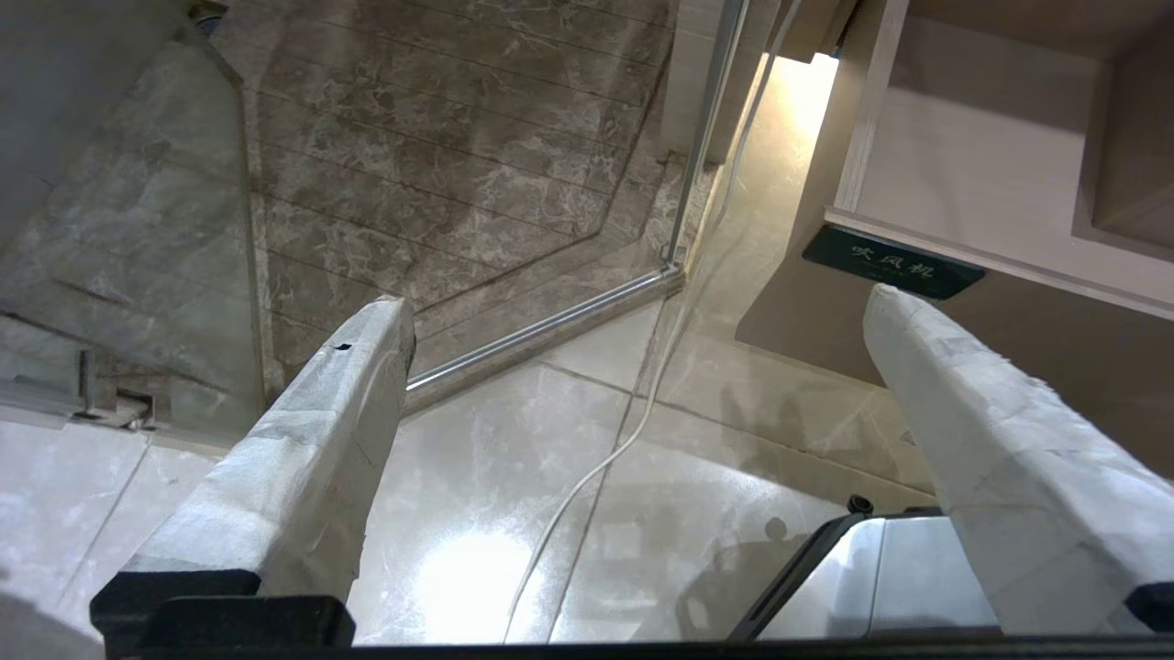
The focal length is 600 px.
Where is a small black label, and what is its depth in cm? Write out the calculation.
Position in the image: (894, 263)
Edge pixels: (811, 240), (968, 287)
Size in pixels = sqrt((968 - 811)**2 + (287 - 240)**2) = 164 px
True size ~ 9.2 cm
Distance = focal length * true size / size in pixels = 600 * 9.2 / 164 = 33.7 cm
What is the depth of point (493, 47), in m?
0.86
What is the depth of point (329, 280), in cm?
73.7
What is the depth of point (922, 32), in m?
0.59
